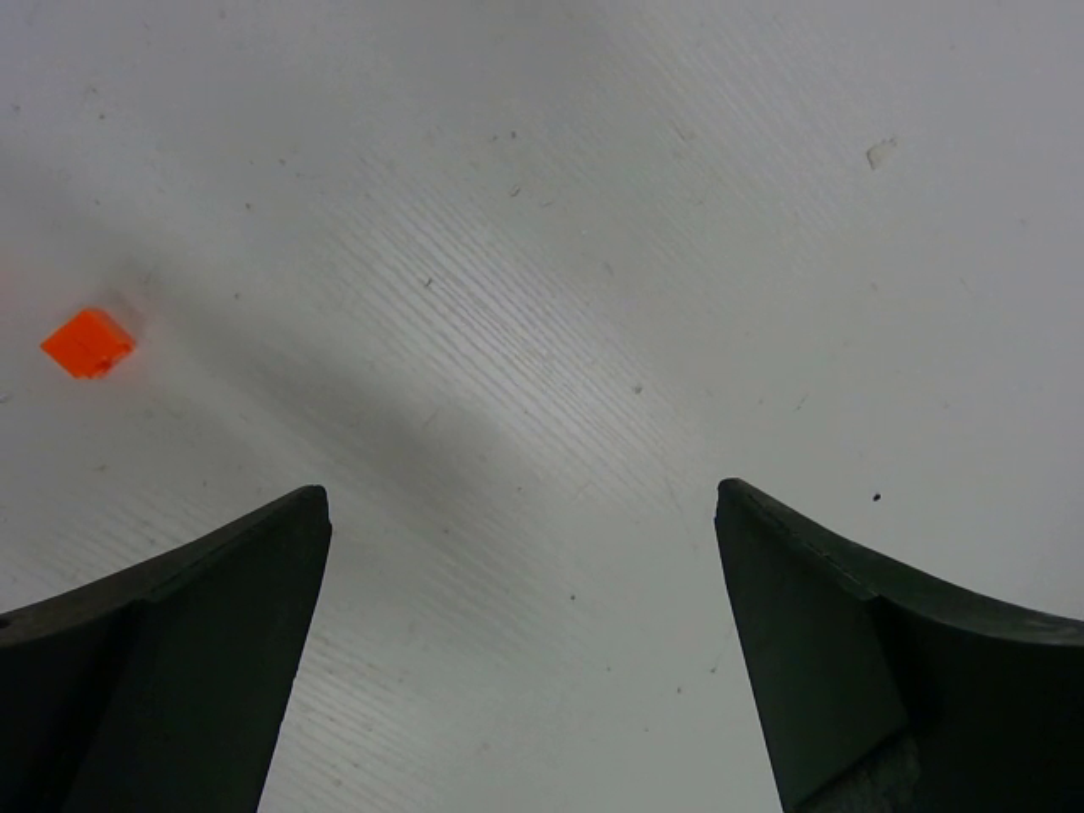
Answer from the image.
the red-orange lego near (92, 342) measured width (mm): 18
